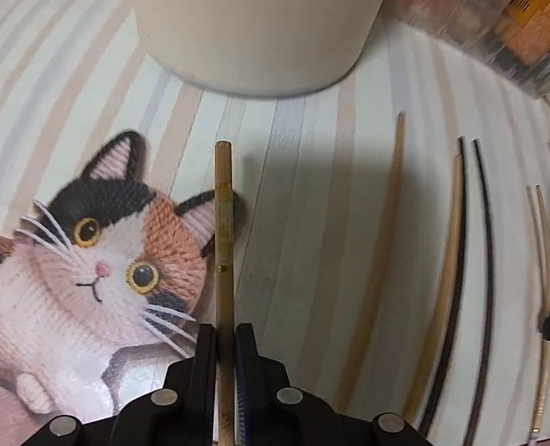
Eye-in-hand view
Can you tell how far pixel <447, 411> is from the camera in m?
0.154 m
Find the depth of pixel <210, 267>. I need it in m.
0.156 m
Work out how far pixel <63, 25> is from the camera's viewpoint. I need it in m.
0.190 m
